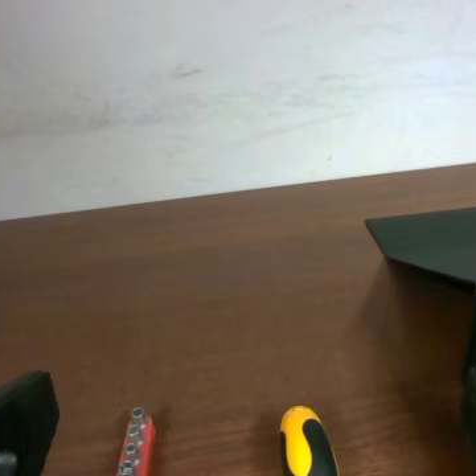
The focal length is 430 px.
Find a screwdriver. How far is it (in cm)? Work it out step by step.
Position in the image: (300, 427)
Endpoints: (282, 443), (328, 439)
Size in the image = √((328 - 282)² + (443 - 439)²) = 46 px
True size ≈ 2.6 cm
Depth = focal length · true size / size in the image = 430 · 2.6 / 46 = 24.3 cm
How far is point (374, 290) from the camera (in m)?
0.405
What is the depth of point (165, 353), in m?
0.357
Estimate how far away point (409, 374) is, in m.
0.314
